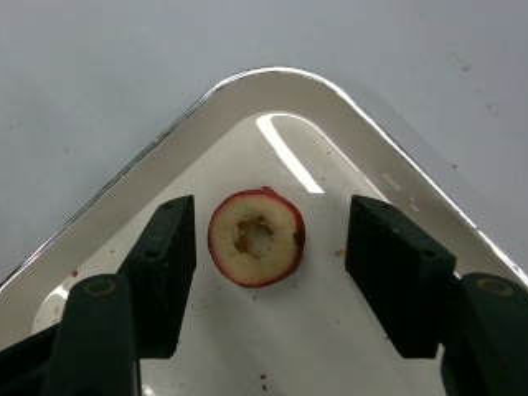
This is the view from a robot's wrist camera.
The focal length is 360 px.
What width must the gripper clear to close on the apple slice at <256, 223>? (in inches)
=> 1.1in
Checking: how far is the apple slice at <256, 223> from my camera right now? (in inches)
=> 4.2in
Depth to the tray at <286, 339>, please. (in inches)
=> 4.6in
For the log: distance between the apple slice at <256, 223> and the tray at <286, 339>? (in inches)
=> 1.6in
